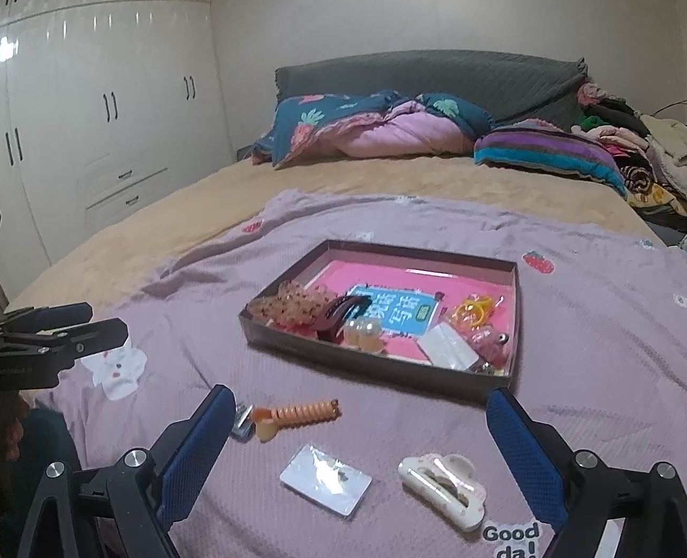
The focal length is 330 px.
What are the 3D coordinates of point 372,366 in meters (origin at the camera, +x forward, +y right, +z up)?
(0.304, 0.027, -0.084)

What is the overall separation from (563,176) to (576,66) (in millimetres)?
1200

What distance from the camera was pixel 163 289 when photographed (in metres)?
0.521

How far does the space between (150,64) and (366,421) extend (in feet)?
9.366

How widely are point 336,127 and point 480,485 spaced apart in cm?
137.0

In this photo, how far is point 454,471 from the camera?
0.644 ft

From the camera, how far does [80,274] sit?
2.327 ft

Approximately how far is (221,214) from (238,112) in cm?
227.8

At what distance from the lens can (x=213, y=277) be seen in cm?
52.7

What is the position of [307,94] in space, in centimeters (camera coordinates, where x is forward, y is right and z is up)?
(211.4, -27.8, 135.7)

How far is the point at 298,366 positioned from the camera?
343 mm

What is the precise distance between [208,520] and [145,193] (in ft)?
8.377

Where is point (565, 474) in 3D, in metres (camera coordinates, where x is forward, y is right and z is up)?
(0.057, 0.055, -0.048)

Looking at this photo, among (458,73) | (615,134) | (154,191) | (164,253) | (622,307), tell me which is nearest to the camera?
(622,307)

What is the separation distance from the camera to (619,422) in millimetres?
201

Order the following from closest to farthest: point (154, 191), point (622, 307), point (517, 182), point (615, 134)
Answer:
point (622, 307)
point (517, 182)
point (615, 134)
point (154, 191)

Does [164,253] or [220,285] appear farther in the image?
[164,253]

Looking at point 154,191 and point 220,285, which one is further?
point 154,191

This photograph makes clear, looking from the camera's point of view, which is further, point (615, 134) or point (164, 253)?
point (615, 134)

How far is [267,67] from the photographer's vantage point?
2297 mm

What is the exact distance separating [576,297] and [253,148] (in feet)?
5.426

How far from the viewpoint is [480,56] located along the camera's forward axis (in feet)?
5.337

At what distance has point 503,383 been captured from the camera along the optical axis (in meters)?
0.248
